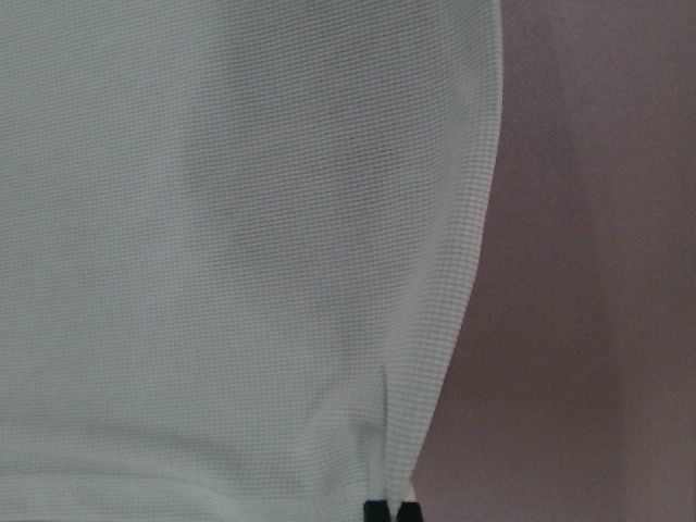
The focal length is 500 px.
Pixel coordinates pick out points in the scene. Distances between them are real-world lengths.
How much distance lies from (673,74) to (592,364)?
11.1 cm

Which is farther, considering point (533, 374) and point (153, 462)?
point (153, 462)

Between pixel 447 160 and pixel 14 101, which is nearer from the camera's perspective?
pixel 447 160

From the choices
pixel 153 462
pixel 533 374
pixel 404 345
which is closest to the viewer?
pixel 404 345

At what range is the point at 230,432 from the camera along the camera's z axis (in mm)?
210

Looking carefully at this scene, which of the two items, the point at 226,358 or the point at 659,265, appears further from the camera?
the point at 226,358

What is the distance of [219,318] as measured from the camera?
214 mm

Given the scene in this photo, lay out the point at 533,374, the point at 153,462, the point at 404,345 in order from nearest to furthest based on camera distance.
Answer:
the point at 404,345 → the point at 533,374 → the point at 153,462

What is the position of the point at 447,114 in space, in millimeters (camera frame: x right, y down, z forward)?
(38, -56, 195)

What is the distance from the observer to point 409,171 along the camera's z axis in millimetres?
200

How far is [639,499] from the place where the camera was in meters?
0.19

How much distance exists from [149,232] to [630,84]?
0.20m

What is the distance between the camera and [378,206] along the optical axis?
20.2 cm

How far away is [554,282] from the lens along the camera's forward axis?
0.633 feet

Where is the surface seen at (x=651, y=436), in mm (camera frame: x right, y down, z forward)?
(113, 66, 188)

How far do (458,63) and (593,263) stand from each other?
0.09 m

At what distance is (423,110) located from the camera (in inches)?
7.83

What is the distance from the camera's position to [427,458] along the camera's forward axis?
0.669 ft

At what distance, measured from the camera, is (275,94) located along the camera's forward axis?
0.21 meters

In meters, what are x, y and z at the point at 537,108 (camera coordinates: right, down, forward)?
(0.072, -0.058, 0.192)

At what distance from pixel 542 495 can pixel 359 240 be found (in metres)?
0.12

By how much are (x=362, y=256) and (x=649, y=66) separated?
0.13m

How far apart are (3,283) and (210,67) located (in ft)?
0.45
